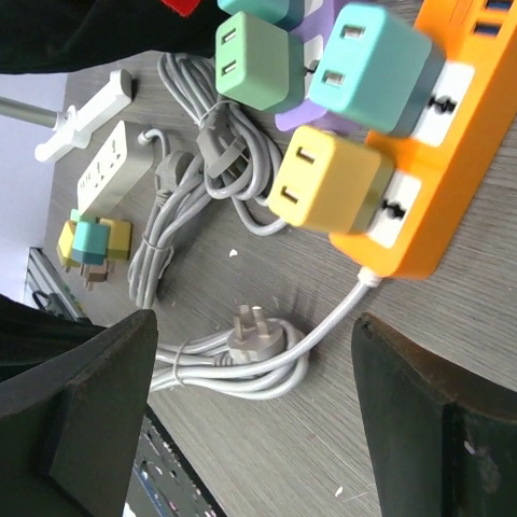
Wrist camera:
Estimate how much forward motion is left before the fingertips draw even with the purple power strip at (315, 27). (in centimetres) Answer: The approach depth from the fingertips to the purple power strip at (315, 27) is about 19 centimetres.
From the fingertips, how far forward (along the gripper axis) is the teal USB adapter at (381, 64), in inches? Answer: The forward distance from the fingertips along the gripper's pointing direction to the teal USB adapter at (381, 64) is 4 inches.
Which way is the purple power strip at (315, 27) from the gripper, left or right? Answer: Relative to the gripper, the purple power strip at (315, 27) is on the right.
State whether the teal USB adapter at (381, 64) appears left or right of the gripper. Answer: To grasp the teal USB adapter at (381, 64), the jaws have to slide right.
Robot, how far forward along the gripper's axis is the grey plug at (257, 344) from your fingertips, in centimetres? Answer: The remaining forward travel before the fingers are even with the grey plug at (257, 344) is 6 centimetres.
